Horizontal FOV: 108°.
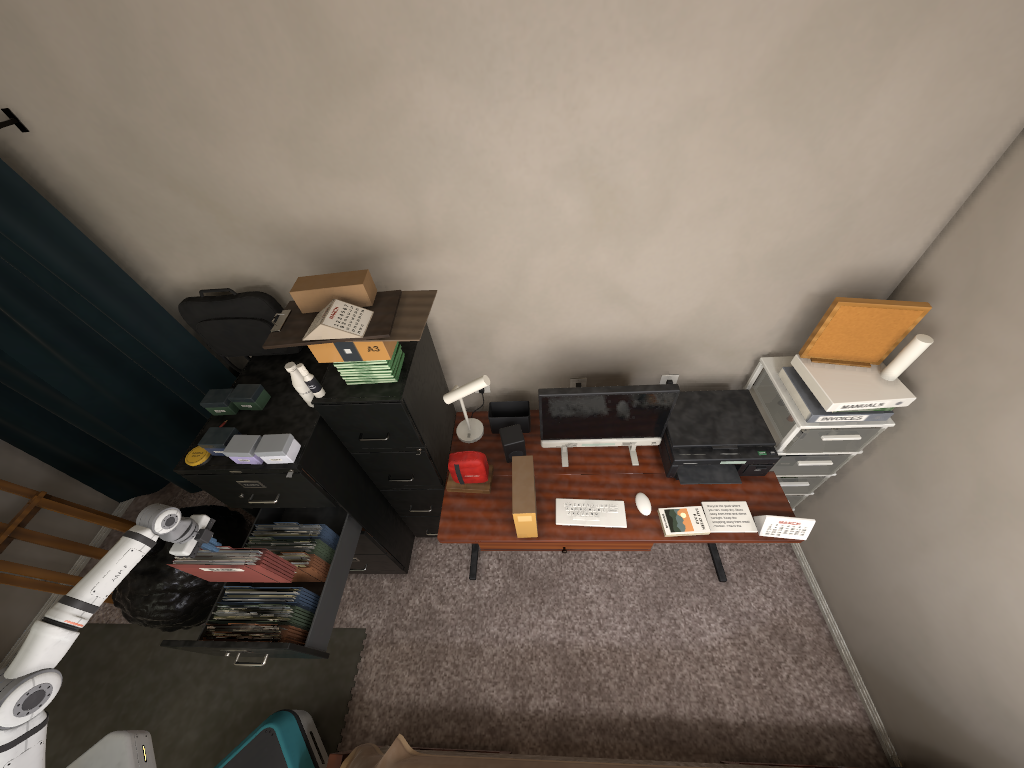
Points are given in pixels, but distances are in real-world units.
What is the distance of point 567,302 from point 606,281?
175mm

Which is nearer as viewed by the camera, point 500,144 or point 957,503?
point 500,144

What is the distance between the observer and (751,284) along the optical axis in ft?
4.791

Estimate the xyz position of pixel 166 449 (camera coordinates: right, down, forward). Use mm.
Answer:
(-1973, 374, 2136)

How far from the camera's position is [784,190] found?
3.934 ft

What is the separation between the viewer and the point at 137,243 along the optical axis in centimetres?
140.1

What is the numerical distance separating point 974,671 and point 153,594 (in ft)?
10.798

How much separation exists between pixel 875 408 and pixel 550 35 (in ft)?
5.442

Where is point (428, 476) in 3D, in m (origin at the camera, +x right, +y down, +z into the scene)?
(-0.382, 0.423, 1.711)

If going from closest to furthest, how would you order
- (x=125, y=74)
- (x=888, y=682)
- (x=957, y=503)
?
(x=125, y=74) < (x=957, y=503) < (x=888, y=682)

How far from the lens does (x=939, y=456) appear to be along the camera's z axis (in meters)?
1.316

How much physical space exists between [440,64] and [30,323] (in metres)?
1.856

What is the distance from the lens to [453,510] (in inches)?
65.11

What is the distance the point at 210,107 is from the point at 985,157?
228.0 centimetres

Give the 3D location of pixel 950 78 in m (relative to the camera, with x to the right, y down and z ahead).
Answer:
(1.150, -0.802, 0.981)

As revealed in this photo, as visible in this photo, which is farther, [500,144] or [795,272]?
[795,272]

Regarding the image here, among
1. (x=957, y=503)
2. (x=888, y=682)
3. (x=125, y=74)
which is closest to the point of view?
(x=125, y=74)

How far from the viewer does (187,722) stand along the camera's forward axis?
5.979 feet

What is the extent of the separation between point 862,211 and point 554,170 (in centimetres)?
103.7

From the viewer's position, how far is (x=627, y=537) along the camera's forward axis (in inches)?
59.64

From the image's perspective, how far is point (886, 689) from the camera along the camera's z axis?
5.115 ft

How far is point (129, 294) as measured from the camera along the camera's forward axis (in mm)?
1404
